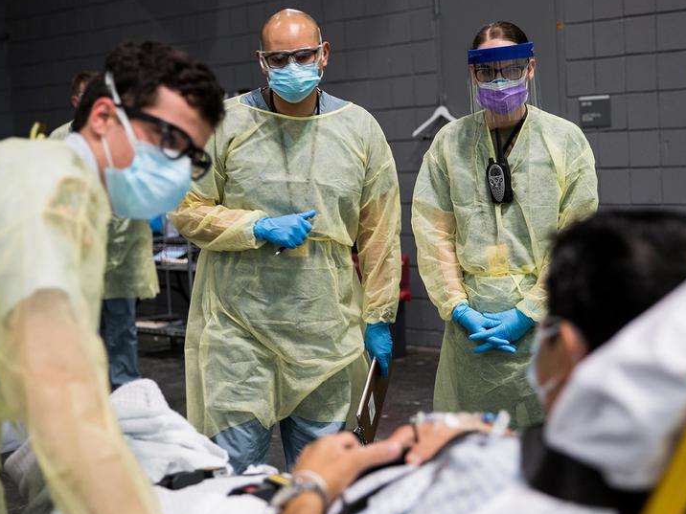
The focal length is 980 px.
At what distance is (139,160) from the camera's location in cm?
161

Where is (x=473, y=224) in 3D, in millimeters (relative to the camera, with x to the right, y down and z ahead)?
(375, -93, 2825)

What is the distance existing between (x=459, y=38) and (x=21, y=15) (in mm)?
4146

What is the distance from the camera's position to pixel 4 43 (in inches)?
316

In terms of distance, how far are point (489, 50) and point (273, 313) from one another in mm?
981

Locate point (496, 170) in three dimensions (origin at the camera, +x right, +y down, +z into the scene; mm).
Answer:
(437, -245, 2800)

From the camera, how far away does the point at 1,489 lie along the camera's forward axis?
168 centimetres

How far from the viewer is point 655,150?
15.7 ft

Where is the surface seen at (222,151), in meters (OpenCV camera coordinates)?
(-0.36, -0.31, 2.90)

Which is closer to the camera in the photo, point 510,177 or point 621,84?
point 510,177

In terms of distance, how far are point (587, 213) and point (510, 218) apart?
23cm

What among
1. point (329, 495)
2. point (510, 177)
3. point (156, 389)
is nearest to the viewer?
point (329, 495)

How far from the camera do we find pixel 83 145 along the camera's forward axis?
1.60m

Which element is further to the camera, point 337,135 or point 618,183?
point 618,183

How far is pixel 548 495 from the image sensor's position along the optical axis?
3.73 feet

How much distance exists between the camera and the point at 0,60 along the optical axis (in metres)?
8.04

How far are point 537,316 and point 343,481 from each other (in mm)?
1301

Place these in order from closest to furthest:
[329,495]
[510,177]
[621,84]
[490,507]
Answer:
1. [490,507]
2. [329,495]
3. [510,177]
4. [621,84]

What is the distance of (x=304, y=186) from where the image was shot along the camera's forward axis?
290 centimetres

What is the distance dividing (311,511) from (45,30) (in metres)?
6.96

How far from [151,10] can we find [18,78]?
5.84 ft

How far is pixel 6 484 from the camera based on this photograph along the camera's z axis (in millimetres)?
3530

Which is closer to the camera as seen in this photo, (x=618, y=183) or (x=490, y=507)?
(x=490, y=507)
